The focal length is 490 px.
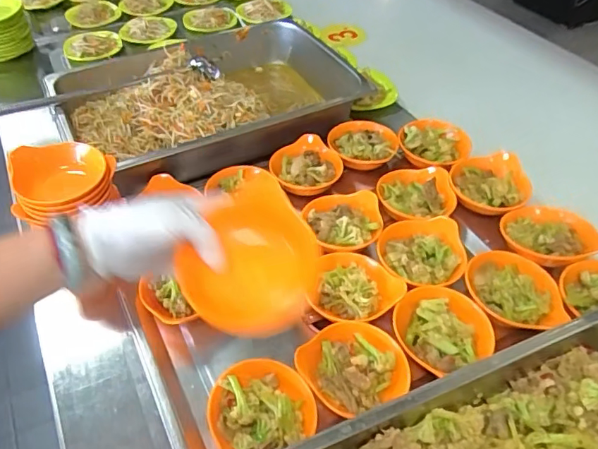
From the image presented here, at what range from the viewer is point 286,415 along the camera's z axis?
0.523m

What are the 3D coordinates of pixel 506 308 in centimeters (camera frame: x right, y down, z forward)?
(25.8, 10.7, 66.1)

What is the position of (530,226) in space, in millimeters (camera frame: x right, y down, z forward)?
(319, 3, 739)

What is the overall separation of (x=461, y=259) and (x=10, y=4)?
1026 millimetres

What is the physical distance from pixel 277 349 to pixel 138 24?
85.5 centimetres

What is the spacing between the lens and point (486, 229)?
801 mm

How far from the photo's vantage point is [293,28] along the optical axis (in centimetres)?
100.7

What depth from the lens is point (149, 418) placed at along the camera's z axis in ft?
1.802

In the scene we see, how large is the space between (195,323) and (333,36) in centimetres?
80.8

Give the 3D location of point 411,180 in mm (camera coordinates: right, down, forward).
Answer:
(173, -70, 808)

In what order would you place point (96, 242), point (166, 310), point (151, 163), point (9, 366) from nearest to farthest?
point (96, 242)
point (166, 310)
point (151, 163)
point (9, 366)

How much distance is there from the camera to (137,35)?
42.71 inches

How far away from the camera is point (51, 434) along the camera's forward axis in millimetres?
1186

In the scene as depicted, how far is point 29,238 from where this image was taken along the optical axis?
366 mm

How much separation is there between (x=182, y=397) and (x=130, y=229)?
0.965ft

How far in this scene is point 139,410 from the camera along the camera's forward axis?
551 mm

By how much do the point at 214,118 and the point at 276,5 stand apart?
543 millimetres

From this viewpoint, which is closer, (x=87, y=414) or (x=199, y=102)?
(x=87, y=414)

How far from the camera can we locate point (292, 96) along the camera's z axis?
1.006 metres

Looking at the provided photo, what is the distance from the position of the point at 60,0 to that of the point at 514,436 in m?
1.319

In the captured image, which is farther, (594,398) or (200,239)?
(594,398)

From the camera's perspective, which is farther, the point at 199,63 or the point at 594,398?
the point at 199,63

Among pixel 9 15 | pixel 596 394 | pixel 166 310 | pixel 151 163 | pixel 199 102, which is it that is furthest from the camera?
pixel 9 15
